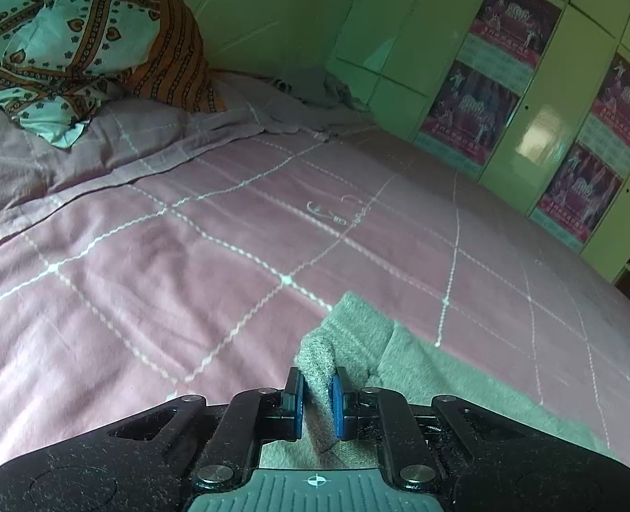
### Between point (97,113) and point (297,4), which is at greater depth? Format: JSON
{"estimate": "point (297,4)"}

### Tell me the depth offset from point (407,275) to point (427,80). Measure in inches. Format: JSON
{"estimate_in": 45.8}

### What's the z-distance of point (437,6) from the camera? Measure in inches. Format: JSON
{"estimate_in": 53.5}

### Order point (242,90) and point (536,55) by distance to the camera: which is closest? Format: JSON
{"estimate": "point (242,90)"}

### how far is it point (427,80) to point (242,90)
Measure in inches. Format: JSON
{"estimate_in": 49.6}

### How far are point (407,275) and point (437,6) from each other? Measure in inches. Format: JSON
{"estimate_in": 67.4}

